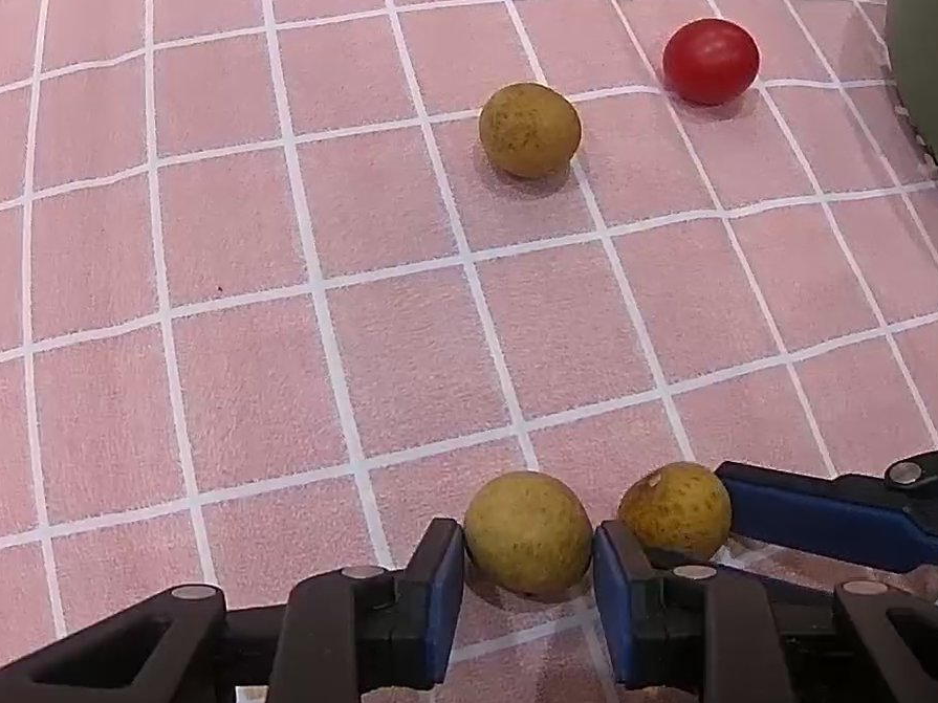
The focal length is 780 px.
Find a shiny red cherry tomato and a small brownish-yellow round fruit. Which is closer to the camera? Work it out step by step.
Shiny red cherry tomato: at (711, 60), depth ≈ 22.3 cm
Small brownish-yellow round fruit: at (524, 524), depth ≈ 14.7 cm
Comparison: 14.7 < 22.3
Answer: small brownish-yellow round fruit
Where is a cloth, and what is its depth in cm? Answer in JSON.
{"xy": [116, 264], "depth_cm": 17.9}
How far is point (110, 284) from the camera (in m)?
0.177
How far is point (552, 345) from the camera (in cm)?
19.5
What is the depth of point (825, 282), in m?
0.221
